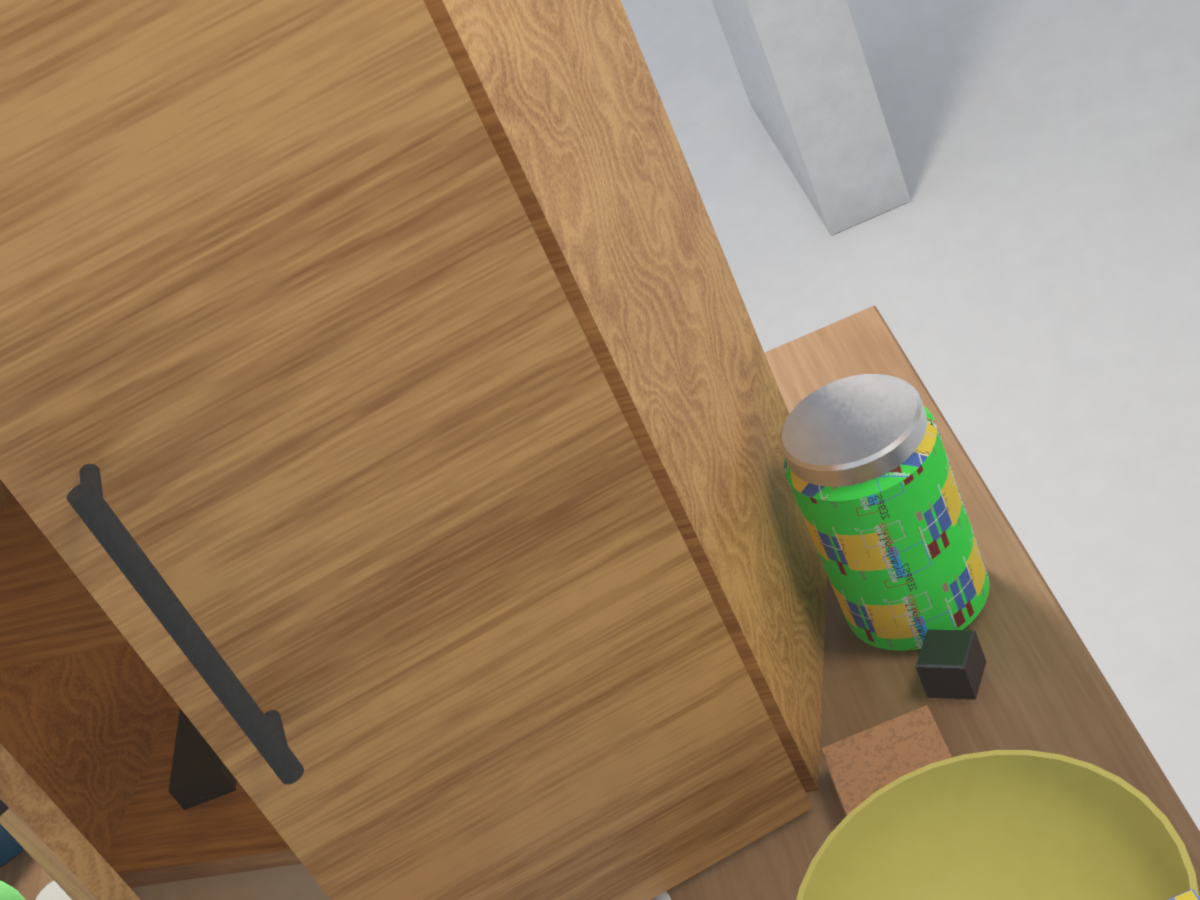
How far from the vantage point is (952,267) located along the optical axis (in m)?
2.890

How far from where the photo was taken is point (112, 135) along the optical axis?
23.06 inches

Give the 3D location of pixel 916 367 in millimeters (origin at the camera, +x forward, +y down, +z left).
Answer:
(2710, -136, -521)

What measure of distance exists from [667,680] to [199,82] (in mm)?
360

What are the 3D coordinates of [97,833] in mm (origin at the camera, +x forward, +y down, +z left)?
(1029, 239, 314)

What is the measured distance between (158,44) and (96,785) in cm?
60.3

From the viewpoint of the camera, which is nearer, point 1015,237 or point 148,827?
point 148,827

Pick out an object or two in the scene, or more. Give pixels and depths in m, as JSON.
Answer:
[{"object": "jar", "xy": [884, 510], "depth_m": 0.856}]

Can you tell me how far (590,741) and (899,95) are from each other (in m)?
2.865

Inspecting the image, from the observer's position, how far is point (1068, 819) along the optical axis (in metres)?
0.768

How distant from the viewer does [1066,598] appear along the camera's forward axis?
86.57 inches

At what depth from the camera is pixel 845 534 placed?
871 millimetres

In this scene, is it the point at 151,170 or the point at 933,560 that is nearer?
the point at 151,170

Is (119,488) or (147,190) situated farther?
(119,488)

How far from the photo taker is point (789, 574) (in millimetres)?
913

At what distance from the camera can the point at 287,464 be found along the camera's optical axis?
26.37 inches

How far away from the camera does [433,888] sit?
2.640ft

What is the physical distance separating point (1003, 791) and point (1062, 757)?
0.038 meters
